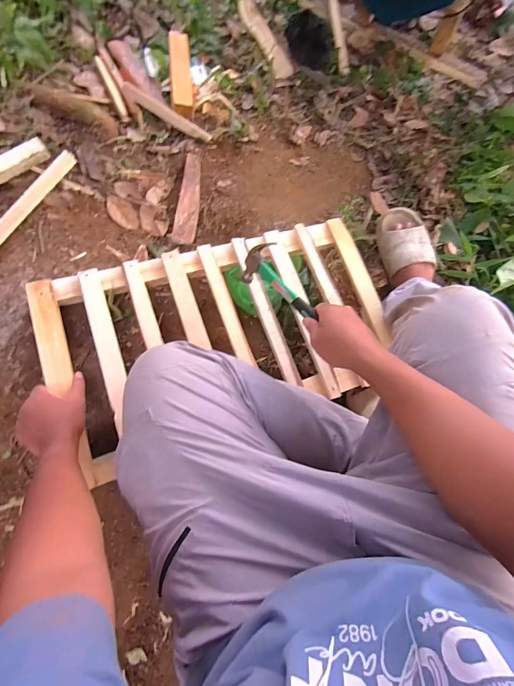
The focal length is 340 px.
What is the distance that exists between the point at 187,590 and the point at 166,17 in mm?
1652

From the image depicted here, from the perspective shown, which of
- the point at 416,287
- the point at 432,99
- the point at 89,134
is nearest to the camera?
the point at 416,287

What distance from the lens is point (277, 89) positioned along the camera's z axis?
1237 millimetres

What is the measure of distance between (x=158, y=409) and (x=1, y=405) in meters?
0.388

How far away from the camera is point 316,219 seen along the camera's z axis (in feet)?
3.160

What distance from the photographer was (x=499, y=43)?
1328 millimetres

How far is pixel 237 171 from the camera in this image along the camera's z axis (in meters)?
0.988

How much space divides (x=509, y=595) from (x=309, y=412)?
31.4 cm

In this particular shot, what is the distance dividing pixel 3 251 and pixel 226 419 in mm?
582

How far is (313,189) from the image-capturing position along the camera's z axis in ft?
3.455

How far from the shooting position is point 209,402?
479 mm

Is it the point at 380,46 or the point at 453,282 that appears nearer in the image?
the point at 453,282

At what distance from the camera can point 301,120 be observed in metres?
1.184

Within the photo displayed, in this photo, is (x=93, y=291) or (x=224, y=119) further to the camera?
(x=224, y=119)

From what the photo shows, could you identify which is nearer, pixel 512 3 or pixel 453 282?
pixel 453 282

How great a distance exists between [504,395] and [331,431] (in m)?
0.262

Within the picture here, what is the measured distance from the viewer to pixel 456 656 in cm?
20.7

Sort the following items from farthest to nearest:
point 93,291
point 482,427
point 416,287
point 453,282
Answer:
point 453,282 → point 416,287 → point 93,291 → point 482,427

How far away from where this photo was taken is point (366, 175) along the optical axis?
114.8 centimetres

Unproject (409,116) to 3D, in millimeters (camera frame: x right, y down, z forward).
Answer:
(538, -796, 1203)

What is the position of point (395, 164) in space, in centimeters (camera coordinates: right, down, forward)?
(46.7, -60.2, 115.1)

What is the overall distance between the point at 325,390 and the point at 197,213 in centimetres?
56.4

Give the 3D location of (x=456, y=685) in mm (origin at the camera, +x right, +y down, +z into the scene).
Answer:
(116, 199, 198)
